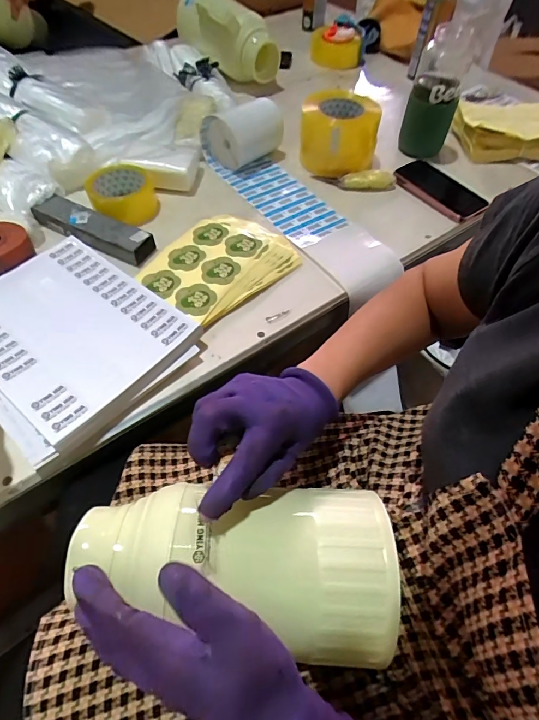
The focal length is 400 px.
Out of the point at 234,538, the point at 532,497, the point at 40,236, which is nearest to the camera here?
the point at 532,497

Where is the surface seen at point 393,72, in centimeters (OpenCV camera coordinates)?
(29.2, -67.6, 94.9)

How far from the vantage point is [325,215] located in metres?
0.663

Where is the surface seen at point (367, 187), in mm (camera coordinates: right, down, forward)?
(170, -299, 699)

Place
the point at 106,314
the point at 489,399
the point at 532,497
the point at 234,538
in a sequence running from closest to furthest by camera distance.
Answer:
the point at 532,497 → the point at 489,399 → the point at 234,538 → the point at 106,314

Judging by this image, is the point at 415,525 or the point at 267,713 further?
the point at 415,525

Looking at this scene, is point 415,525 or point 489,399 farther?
point 415,525

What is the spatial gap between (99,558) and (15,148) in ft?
2.213

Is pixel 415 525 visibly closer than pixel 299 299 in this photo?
Yes

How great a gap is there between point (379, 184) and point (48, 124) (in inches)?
22.53

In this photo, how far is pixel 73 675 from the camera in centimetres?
31.7

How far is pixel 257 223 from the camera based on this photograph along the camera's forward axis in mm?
638

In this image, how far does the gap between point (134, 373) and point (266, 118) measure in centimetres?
54.3

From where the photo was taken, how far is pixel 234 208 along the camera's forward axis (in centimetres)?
67.4

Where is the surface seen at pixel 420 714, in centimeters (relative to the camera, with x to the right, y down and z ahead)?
(11.3, 26.4, 30.1)

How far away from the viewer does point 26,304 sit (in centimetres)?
50.2

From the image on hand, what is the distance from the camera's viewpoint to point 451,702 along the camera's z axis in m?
0.289

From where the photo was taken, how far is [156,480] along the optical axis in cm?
41.6

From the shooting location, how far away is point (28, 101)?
70.6cm

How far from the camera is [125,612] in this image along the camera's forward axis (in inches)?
10.08

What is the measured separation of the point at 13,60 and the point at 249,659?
1012 mm

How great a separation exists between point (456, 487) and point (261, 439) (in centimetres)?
13.7

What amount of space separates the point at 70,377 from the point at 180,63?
0.764m
